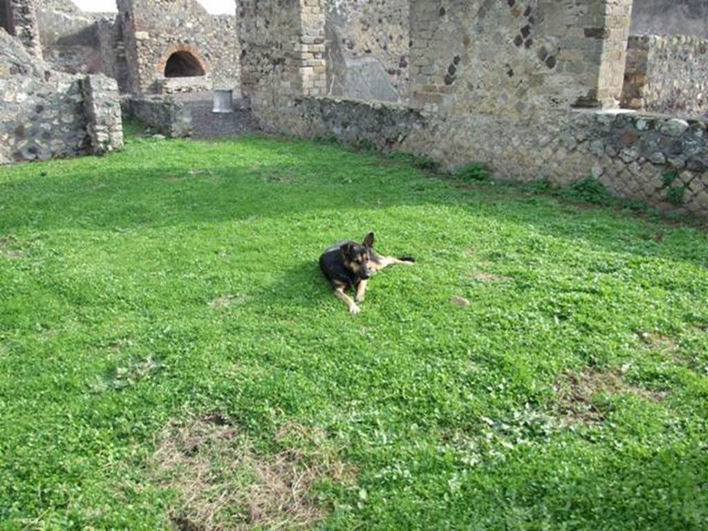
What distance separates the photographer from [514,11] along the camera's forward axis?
8.20 metres

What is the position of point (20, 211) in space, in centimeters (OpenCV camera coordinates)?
(-385, -63, 735)

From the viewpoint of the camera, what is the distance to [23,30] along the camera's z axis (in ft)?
49.2

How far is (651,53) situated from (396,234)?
22.8 ft

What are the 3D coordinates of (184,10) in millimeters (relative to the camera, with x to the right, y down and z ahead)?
(-5413, -8158, 20391)

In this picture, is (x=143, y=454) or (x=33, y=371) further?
(x=33, y=371)

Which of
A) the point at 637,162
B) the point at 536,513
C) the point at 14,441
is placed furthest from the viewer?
the point at 637,162

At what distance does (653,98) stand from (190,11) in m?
15.1

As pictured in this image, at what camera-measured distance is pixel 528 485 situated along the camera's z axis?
9.49 ft

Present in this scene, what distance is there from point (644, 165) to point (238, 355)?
522cm

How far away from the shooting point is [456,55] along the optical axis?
30.1 feet

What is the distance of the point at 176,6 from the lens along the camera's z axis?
65.7ft

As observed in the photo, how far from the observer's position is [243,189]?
27.0ft

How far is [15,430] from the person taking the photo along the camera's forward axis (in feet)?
11.0

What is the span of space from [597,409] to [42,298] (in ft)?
13.2

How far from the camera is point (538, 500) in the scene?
2.81 meters

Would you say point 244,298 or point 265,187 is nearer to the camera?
point 244,298

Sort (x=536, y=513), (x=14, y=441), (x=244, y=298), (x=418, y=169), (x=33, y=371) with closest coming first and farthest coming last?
(x=536, y=513)
(x=14, y=441)
(x=33, y=371)
(x=244, y=298)
(x=418, y=169)

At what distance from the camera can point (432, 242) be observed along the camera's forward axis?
20.0 ft

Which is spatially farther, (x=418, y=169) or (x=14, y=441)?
(x=418, y=169)

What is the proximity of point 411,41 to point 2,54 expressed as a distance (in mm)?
7385

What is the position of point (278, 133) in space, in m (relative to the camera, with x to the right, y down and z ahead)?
(-1.61, -2.83, 13.70)

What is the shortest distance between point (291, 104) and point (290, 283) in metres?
8.82
